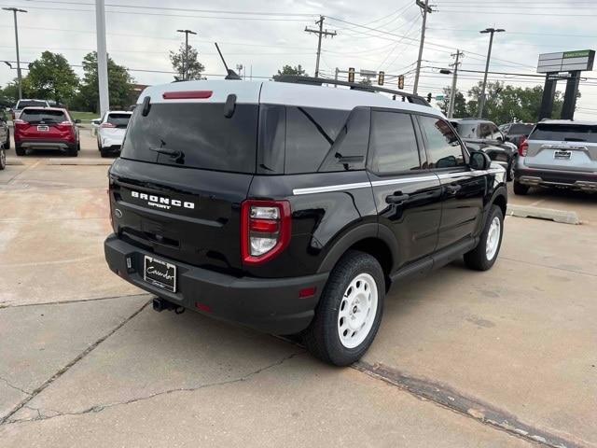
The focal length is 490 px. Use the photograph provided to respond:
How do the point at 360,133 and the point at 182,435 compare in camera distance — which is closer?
the point at 182,435

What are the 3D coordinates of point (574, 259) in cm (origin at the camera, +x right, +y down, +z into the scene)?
(354, 45, 626)

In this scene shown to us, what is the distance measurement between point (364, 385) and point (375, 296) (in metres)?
0.66

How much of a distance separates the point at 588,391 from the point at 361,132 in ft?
7.29

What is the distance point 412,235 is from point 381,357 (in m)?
0.96

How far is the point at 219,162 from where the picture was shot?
9.55ft

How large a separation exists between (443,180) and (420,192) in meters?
0.49

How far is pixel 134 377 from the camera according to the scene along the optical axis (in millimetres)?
3088

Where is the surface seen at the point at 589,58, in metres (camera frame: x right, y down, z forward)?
(22.67, -12.92, 38.06)

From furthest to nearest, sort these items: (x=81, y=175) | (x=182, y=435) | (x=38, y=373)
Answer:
(x=81, y=175)
(x=38, y=373)
(x=182, y=435)

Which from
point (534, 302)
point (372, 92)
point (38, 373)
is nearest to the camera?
point (38, 373)

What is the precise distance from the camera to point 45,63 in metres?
63.3

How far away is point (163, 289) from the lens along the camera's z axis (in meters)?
3.16

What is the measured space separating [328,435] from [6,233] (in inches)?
215

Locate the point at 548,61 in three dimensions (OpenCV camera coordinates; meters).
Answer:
(21.03, -13.67, 40.97)

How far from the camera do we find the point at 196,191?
2.88m

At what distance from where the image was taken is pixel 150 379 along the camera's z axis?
10.1ft

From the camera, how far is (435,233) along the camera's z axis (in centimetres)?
414

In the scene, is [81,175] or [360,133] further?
[81,175]

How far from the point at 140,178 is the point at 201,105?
2.16 feet

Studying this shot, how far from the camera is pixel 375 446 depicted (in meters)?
2.53

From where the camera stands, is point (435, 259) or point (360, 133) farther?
point (435, 259)

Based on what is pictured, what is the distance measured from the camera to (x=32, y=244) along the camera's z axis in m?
5.86
